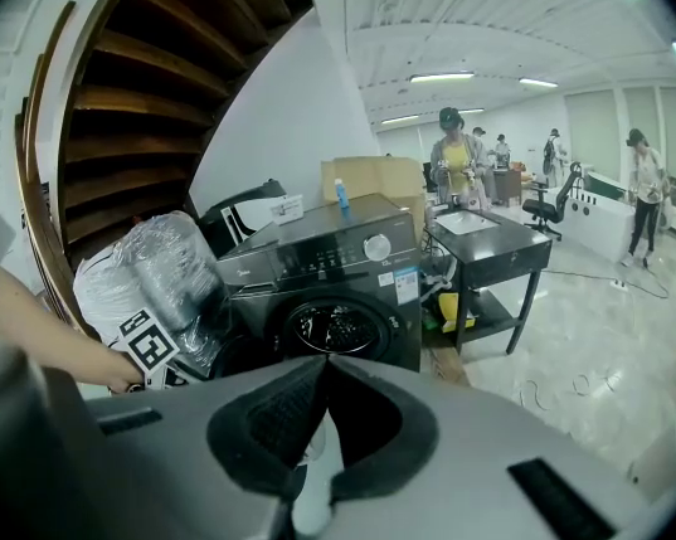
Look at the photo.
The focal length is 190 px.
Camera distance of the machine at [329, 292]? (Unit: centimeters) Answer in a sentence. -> In this image, the depth of the machine at [329, 292] is roughly 52.1 centimeters.
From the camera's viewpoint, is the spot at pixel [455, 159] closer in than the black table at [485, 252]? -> no
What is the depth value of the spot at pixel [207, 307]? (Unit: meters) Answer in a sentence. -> The distance from the camera to the spot at pixel [207, 307] is 0.709 meters.
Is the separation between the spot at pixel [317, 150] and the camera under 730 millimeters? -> no
